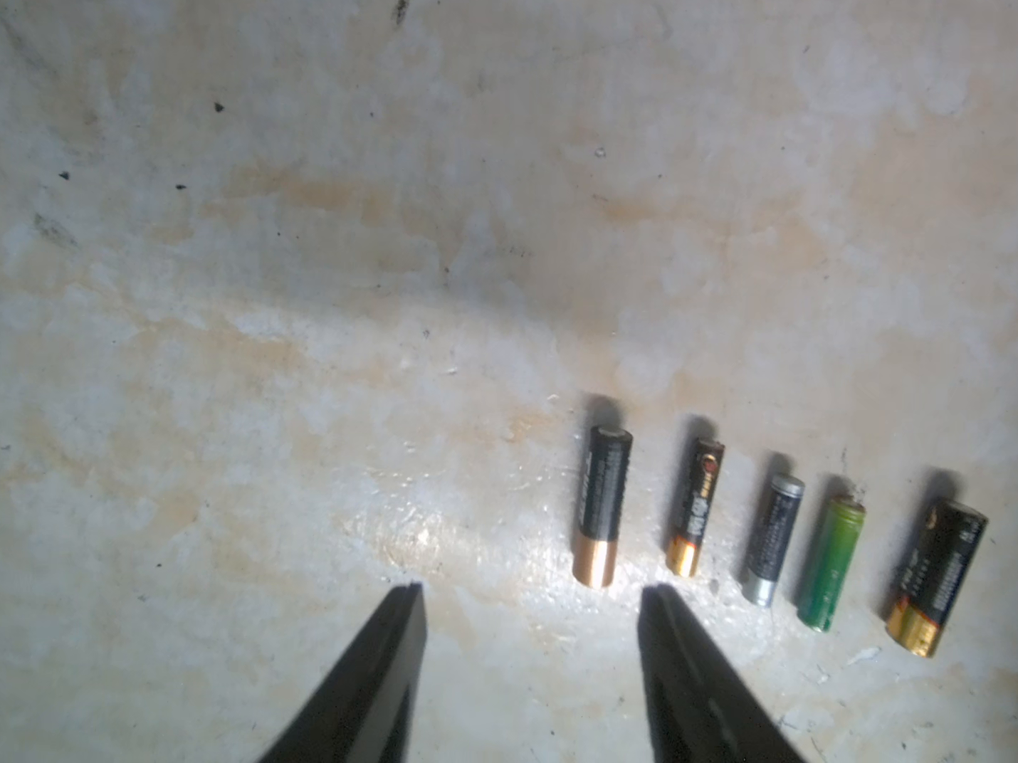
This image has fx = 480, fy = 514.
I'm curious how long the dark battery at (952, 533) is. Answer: Roughly 5cm.
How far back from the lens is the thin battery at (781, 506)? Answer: Roughly 16cm.
